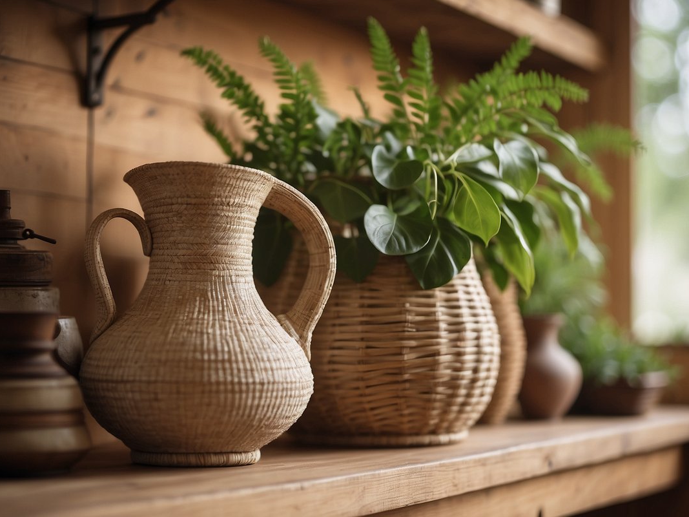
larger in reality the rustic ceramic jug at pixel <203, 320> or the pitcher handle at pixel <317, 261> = The rustic ceramic jug
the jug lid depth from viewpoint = 118 centimeters
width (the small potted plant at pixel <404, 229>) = 44 centimeters
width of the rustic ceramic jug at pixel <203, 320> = 19 centimeters
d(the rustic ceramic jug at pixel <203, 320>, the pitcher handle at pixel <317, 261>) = 16 centimeters
